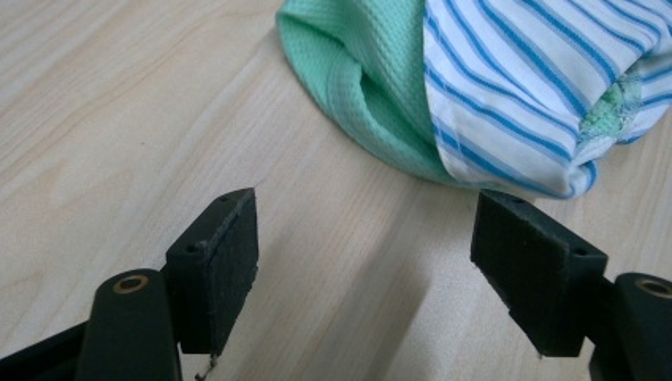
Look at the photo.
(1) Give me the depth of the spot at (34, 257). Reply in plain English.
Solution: The spot at (34, 257) appears at a camera distance of 11.1 centimetres.
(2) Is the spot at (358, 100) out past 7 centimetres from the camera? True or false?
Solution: True.
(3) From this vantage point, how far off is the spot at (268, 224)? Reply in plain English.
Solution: Measured from the camera, the spot at (268, 224) is 12.3 centimetres away.
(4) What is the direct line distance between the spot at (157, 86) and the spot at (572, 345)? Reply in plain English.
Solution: The distance separating the spot at (157, 86) and the spot at (572, 345) is roughly 15.5 centimetres.
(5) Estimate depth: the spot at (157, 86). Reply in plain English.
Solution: Measured from the camera, the spot at (157, 86) is 13.7 centimetres away.
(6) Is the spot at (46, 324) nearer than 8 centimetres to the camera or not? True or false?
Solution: False.
